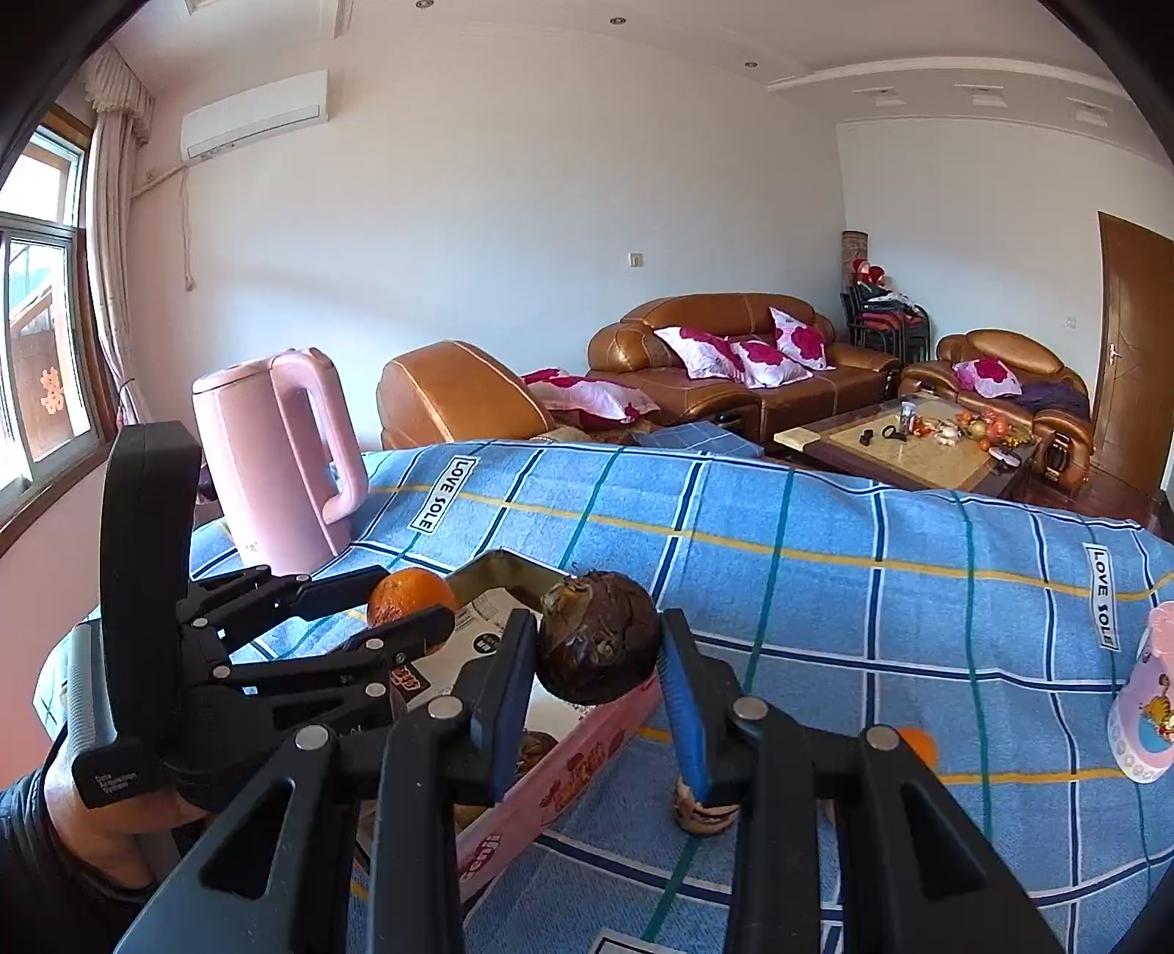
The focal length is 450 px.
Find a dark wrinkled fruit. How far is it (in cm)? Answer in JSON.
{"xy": [601, 627], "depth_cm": 10.5}
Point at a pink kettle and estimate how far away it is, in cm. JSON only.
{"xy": [266, 452], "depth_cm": 33.5}
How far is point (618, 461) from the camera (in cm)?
40.0
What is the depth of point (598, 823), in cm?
17.5
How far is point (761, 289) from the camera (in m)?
2.95
